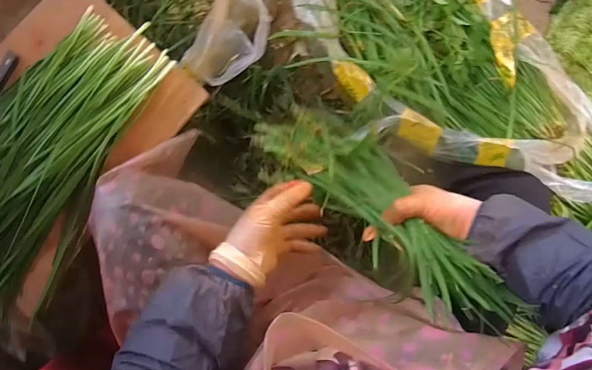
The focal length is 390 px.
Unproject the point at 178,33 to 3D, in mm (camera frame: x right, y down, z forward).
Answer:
(-260, -317, 766)

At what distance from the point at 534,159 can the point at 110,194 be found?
1.944 ft

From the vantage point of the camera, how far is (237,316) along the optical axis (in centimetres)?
37.4

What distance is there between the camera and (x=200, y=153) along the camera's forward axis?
0.788 meters

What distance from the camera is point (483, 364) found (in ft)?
0.821

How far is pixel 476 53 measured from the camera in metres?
0.593

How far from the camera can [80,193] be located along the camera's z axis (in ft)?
1.591

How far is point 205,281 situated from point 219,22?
0.558 meters

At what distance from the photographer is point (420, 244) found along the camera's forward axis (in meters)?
0.374

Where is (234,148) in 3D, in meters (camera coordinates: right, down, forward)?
(-0.123, -0.071, 0.773)

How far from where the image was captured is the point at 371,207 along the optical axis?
429 mm

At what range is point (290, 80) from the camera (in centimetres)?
84.2

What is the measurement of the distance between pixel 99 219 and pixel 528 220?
1.491ft

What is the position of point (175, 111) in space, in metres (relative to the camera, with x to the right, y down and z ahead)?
(-0.178, -0.104, 0.547)

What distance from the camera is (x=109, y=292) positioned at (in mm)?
398

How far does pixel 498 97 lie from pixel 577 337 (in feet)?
1.581

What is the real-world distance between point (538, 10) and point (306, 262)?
1.241 m
